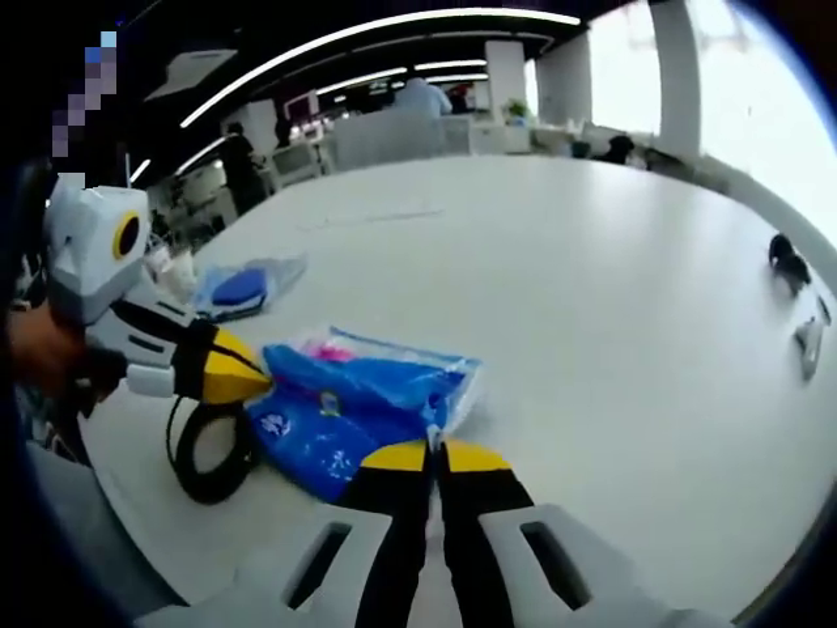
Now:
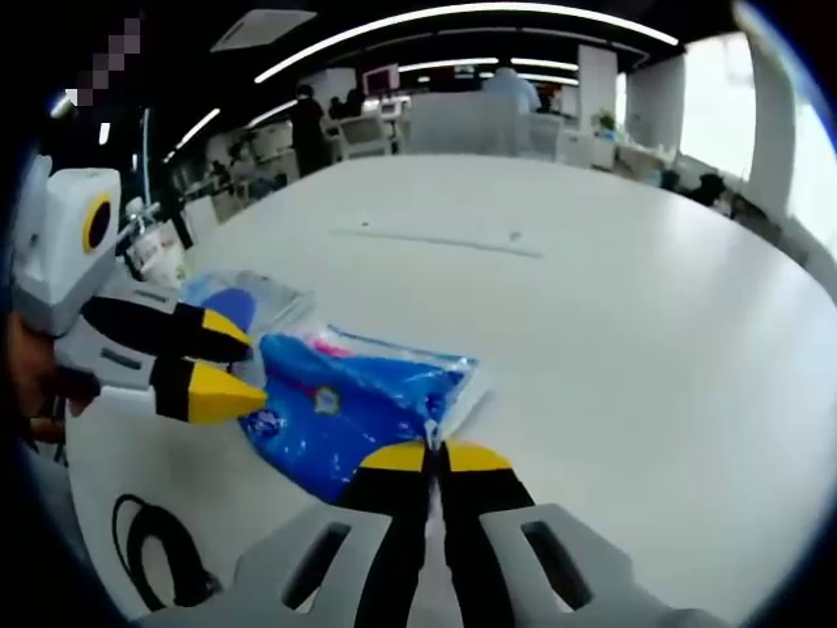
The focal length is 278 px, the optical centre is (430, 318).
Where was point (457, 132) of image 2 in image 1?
[378, 147]
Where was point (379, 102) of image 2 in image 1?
[300, 130]
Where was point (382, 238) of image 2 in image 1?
[341, 225]
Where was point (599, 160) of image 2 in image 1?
[513, 146]
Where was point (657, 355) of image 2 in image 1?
[519, 240]
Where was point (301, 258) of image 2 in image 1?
[287, 247]
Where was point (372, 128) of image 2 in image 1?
[301, 155]
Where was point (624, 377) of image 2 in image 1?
[495, 250]
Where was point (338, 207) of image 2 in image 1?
[299, 217]
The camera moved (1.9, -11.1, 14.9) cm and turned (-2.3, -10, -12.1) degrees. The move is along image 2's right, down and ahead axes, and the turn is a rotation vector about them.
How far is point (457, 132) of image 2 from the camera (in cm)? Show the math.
Match in image 1: (378, 147)
Lens distortion: too large to triangulate
Estimated depth ≈ 92.1 cm
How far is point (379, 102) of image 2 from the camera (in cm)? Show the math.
Match in image 1: (300, 130)
Lens distortion: too large to triangulate
Estimated depth ≈ 258.4 cm
